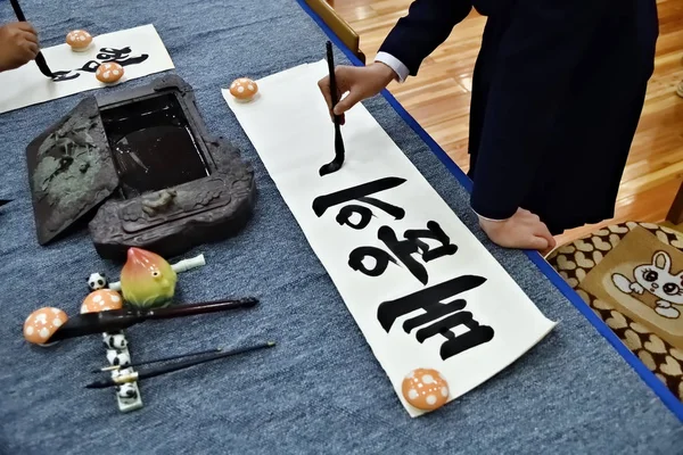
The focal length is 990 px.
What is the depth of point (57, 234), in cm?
129.2
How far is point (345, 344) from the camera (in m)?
1.17
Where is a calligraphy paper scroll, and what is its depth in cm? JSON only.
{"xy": [391, 239], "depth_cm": 127.6}
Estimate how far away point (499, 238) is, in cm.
125.7
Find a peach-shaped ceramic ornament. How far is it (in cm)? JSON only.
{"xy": [147, 280], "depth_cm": 118.5}
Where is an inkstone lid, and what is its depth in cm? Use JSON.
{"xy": [70, 171], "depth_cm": 134.1}
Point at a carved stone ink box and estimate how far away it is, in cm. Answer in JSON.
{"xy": [138, 173], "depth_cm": 134.3}
